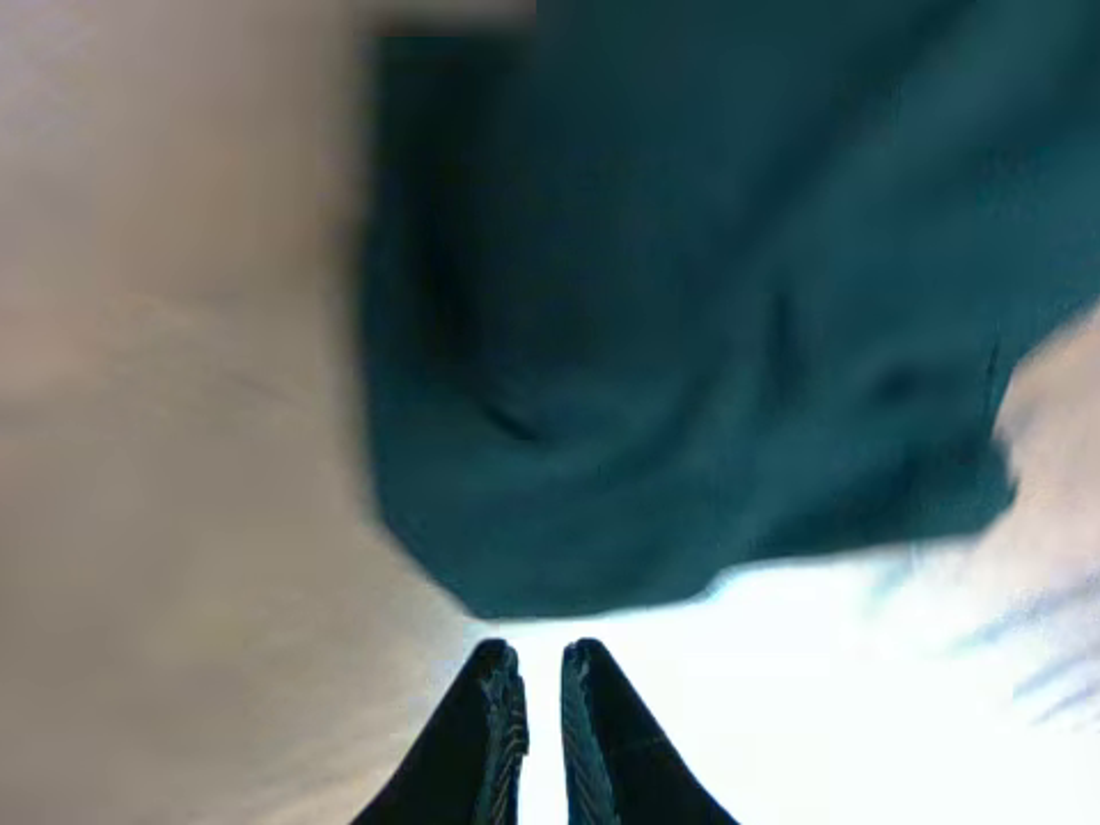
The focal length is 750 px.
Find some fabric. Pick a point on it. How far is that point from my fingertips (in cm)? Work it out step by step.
Where the fingertips would meet: pixel (534, 677), depth ~ 9.5 cm
Fabric: pixel (752, 214), depth ~ 25.1 cm
Forward = object depth - fingertip depth = 25.1 - 9.5 = 15.6 cm
Right of the fingertips ~ 7.2 cm
Down from the fingertips ~ -10.1 cm
Distance = sqrt(forward**2 + right**2 + down**2) = sqrt(15.6**2 + 7.2**2 + (-10.1)**2) = 19.9 cm
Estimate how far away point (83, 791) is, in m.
0.27
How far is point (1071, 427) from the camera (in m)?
0.25
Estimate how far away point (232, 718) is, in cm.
27.0
